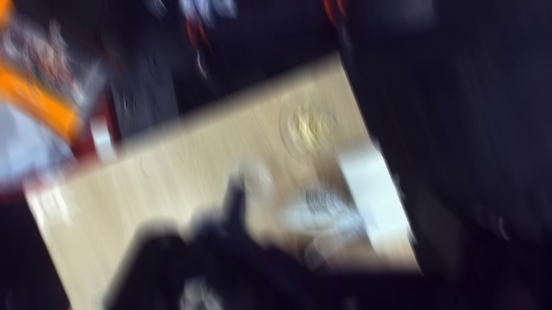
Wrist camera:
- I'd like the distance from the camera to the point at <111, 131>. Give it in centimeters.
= 86.2
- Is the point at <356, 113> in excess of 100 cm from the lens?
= No
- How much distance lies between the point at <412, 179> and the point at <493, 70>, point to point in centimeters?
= 56.7
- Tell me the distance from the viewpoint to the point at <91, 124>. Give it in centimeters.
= 85.3
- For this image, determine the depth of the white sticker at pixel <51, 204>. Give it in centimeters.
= 68.3
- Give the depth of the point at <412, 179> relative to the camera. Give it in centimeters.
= 139.4
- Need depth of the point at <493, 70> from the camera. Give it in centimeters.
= 134.0
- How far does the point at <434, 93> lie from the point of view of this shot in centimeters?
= 136.2
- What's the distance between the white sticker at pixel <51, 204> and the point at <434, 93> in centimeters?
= 140.1
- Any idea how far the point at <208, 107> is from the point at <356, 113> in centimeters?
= 92.0
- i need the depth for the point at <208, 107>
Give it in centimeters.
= 140.9
